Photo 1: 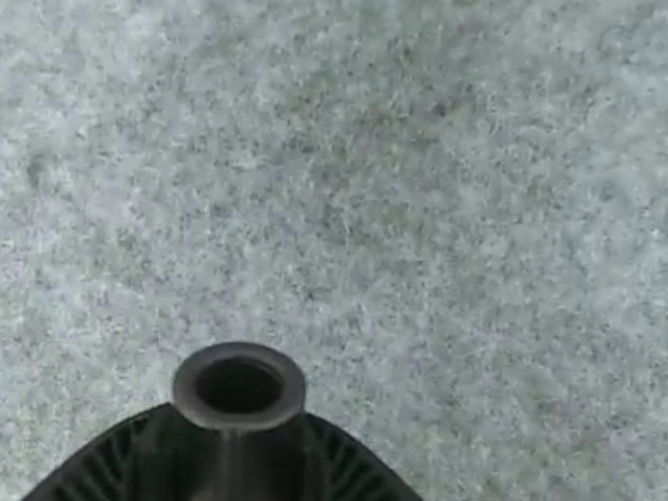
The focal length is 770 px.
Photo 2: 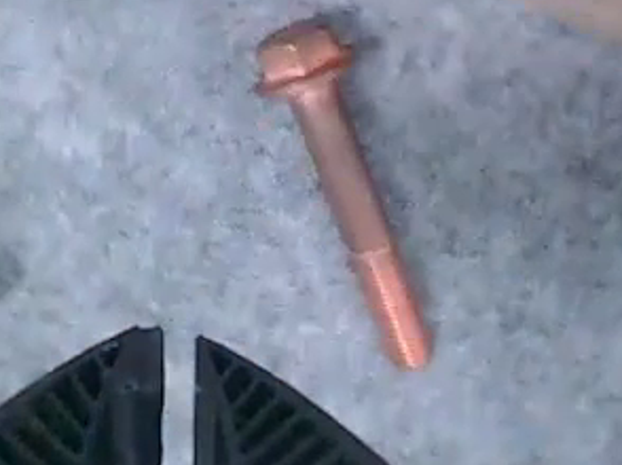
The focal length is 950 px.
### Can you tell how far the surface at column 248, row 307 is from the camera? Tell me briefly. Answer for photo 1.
Depth: 0.201 meters.

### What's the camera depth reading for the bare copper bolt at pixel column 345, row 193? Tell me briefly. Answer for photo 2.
0.187 meters from the camera.

